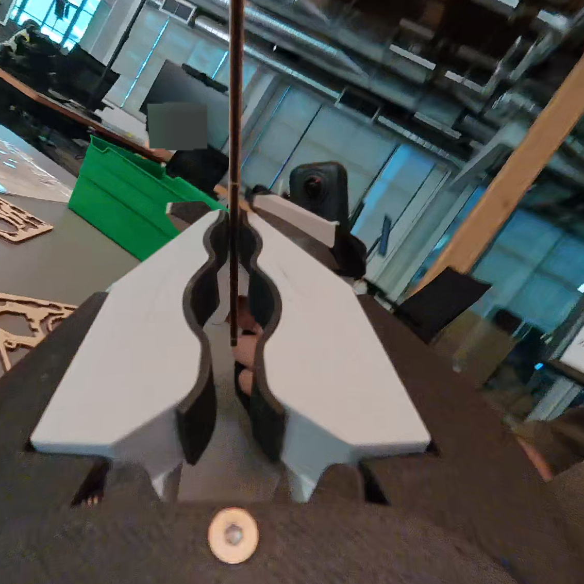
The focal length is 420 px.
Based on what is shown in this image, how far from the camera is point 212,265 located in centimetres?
10.2

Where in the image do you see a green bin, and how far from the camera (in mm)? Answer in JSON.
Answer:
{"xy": [131, 203], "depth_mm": 500}

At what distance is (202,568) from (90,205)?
21.77 inches

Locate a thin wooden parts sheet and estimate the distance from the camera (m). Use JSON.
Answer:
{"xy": [237, 26], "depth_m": 0.109}

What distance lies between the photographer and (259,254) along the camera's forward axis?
0.356 ft

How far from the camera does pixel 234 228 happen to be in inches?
5.03

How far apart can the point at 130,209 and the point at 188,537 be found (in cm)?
51.1

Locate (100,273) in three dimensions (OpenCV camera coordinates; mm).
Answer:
(-199, -21, 405)

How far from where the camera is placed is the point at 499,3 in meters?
2.534

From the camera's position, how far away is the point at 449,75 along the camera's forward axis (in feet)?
13.565

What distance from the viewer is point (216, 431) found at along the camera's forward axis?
0.973ft

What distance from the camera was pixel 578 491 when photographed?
0.287 m

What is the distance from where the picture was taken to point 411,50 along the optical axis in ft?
14.262

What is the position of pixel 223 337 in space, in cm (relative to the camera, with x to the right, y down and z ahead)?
(-7.9, 4.7, 45.7)
